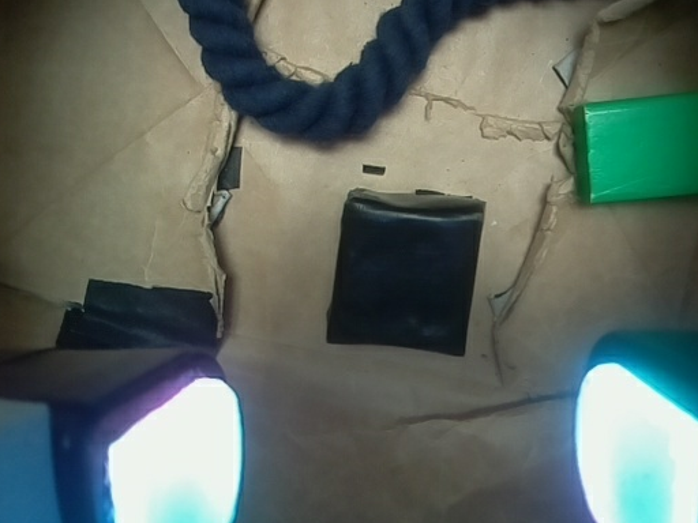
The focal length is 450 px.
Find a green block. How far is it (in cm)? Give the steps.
Pixel: (694, 143)
Opposite edges: (682, 95), (692, 194)
Size in the image = √((692 - 682)² + (194 - 95)²) = 100 px
True size ≈ 2.8 cm
Distance = focal length · true size / size in the image = 450 · 2.8 / 100 = 12.6 cm
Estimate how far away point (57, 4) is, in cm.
13.7
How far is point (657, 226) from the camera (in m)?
0.145
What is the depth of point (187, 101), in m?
0.140
